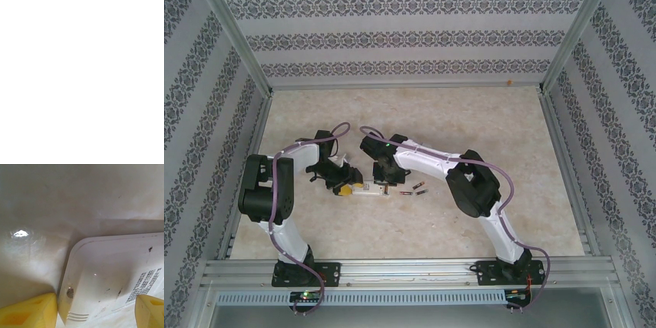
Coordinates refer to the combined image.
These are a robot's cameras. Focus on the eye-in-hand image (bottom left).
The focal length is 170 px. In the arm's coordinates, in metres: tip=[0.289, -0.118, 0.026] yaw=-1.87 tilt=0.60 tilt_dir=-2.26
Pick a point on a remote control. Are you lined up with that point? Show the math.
Remote control: pixel (133, 260)
Going straight down, the gripper lands at: (96, 302)
Gap right in the image: about 0.018 m
Gap up in the image: about 0.026 m
Image right, in the arm's axes = (cos(yaw), sin(yaw)) = (cos(-1.87), sin(-1.87)) = (-0.295, -0.956)
Image up, in the arm's axes = (-sin(yaw), cos(yaw)) = (0.956, -0.295)
Move = gap right * image right + gap up * image up = 0.018 * (-0.295, -0.956) + 0.026 * (0.956, -0.295) = (0.020, -0.025) m
New position = tip + move = (0.289, -0.118) + (0.020, -0.025) = (0.309, -0.143) m
Length of the move = sqrt(0.020^2 + (-0.025)^2) = 0.032 m
Lined up (within 0.02 m)? 0.032 >= 0.02, so no
